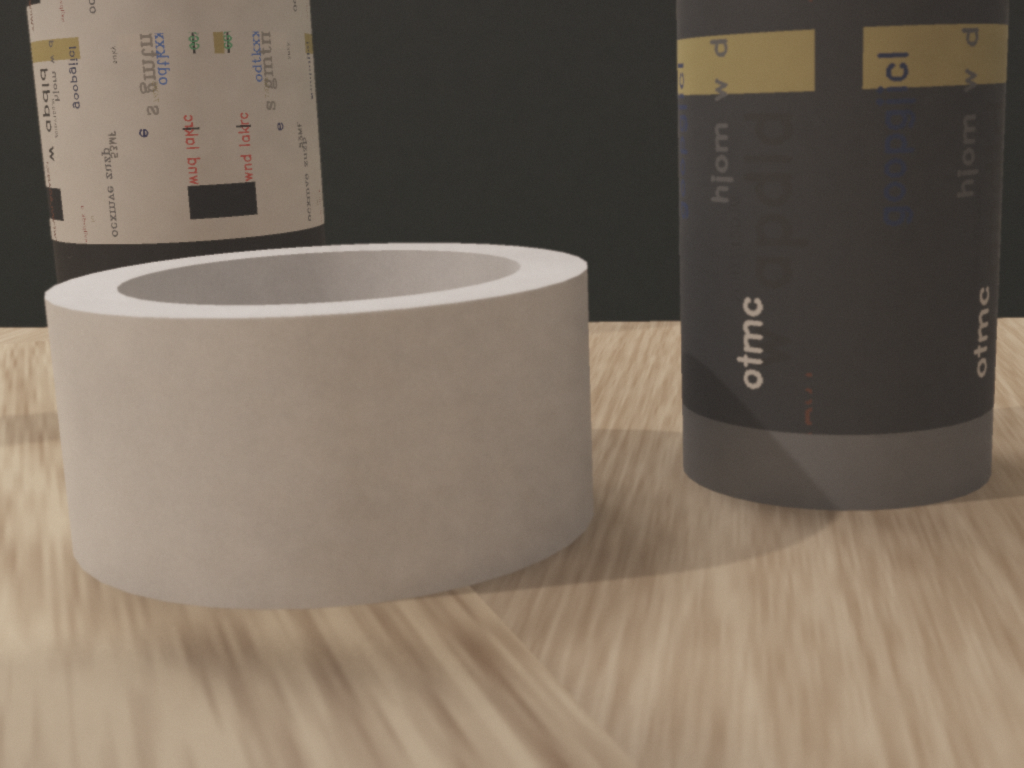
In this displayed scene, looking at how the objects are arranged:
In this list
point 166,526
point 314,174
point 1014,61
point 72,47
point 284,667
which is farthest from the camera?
point 1014,61

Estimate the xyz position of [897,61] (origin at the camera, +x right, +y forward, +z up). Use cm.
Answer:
(6.9, 24.4, 5.8)

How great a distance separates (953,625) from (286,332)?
11.1cm

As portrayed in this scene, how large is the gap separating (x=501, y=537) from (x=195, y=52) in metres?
0.230

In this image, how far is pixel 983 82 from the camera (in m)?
0.253

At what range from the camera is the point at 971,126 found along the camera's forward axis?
253 millimetres

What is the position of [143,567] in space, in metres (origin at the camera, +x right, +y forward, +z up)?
(-0.062, 0.229, -0.031)

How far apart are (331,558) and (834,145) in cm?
11.6

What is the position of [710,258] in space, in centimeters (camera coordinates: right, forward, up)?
(3.9, 26.8, 2.5)

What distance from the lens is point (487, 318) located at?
0.224 meters

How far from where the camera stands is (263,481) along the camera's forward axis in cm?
21.8

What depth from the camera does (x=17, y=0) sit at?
30.71 inches

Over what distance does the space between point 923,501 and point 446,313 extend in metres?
0.106

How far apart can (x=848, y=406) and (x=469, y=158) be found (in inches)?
20.57

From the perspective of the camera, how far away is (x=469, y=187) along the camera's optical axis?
0.760 m

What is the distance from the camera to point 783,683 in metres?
0.188

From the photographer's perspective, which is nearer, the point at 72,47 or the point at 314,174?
the point at 72,47

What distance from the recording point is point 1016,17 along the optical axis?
695 millimetres

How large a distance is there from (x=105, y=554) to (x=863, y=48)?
0.160m

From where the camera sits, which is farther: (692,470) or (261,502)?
(692,470)

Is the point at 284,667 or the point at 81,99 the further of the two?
the point at 81,99

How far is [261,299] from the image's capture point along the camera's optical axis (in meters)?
0.296

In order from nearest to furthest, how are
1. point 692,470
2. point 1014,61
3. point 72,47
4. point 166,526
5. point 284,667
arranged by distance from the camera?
point 284,667 < point 166,526 < point 692,470 < point 72,47 < point 1014,61
